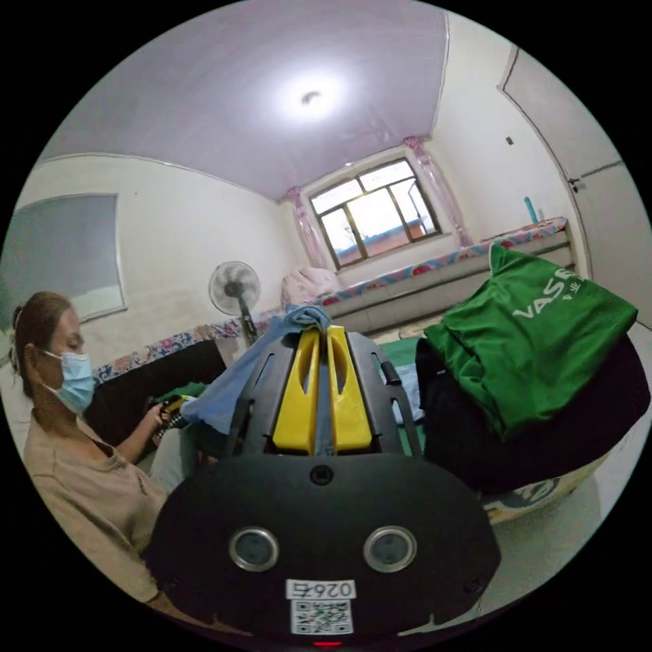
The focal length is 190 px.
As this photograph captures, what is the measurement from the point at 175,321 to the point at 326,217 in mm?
3433

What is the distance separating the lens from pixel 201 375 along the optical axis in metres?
1.675

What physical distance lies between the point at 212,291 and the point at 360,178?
3.587 metres

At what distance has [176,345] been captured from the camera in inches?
59.98

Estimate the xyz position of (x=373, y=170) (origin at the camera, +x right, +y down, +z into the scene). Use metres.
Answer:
(0.949, -3.272, 3.028)

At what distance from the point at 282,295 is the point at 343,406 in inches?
130.42

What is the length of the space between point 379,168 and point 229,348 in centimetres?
424.2

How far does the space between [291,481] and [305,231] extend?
160.80 inches

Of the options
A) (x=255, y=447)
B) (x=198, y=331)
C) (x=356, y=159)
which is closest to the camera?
(x=255, y=447)

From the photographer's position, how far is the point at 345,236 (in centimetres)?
370.8

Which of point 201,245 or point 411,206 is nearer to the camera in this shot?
point 201,245

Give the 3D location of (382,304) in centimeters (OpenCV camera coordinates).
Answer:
(56.1, -27.4, 187.9)

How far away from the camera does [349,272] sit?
3845mm

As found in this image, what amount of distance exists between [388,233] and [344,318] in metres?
2.511

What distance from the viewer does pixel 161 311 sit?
1509mm

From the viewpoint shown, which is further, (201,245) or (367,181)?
(367,181)

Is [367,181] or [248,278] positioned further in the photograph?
[367,181]

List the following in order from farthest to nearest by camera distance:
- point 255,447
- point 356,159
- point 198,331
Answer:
point 356,159, point 198,331, point 255,447

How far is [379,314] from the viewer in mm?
1921

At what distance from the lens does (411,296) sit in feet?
5.759

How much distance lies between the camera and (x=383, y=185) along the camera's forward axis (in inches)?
122.69

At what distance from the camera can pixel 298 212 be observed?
340.0 centimetres

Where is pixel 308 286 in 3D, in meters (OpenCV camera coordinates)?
(-0.323, -0.745, 3.130)
